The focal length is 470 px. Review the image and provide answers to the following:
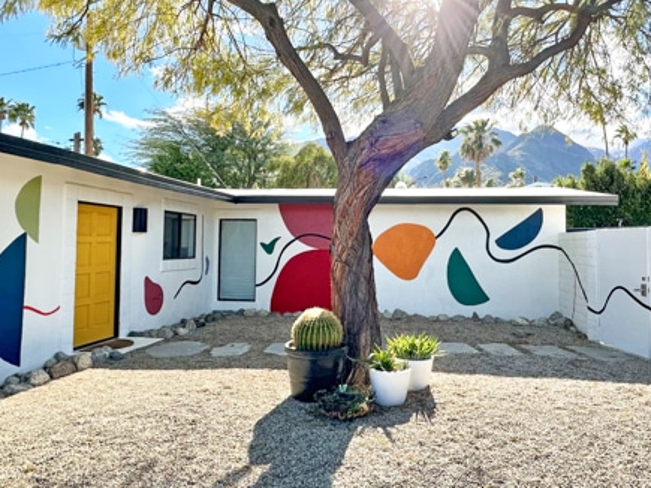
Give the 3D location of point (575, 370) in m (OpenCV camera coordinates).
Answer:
(2.89, 1.45, 5.18)

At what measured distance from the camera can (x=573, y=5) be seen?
5.02m

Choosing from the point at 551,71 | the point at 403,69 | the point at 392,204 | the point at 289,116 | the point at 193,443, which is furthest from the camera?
the point at 392,204

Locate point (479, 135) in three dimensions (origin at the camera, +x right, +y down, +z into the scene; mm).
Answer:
(10550, -7383, 30667)

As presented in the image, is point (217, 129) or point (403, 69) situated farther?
point (217, 129)

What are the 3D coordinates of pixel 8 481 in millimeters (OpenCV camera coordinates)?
(-1811, 1367, 3011)

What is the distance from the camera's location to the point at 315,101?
15.6 feet

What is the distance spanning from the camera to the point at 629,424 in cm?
348

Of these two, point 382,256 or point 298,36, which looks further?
point 382,256

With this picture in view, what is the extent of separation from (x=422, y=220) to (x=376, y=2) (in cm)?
460

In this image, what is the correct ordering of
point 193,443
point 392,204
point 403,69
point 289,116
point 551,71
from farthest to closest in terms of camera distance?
point 392,204
point 289,116
point 551,71
point 403,69
point 193,443

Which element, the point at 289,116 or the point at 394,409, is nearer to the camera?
the point at 394,409

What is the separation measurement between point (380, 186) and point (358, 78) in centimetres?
319

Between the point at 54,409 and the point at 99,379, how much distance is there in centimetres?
97

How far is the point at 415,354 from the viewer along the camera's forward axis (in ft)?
14.6

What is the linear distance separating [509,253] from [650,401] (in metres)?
5.01

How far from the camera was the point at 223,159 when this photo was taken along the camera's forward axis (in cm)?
2415

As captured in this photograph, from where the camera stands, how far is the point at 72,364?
578 centimetres

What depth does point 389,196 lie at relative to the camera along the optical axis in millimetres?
8861

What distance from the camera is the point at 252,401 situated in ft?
14.3

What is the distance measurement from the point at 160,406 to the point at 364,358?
181 centimetres

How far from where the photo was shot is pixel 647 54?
557 cm

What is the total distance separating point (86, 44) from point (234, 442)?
209 inches
